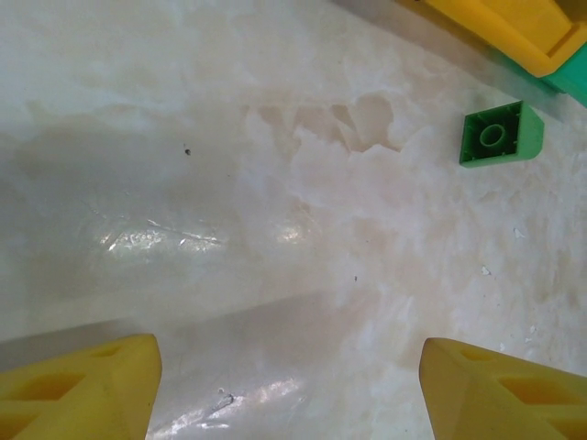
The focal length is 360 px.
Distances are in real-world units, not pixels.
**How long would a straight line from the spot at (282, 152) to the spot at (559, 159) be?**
About 28.3 cm, straight-line.

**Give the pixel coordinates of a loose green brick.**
(500, 135)

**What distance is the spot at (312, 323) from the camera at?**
Somewhere near 14.3 cm.

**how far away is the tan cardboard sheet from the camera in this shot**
This image doesn't seem to have a tan cardboard sheet in it.

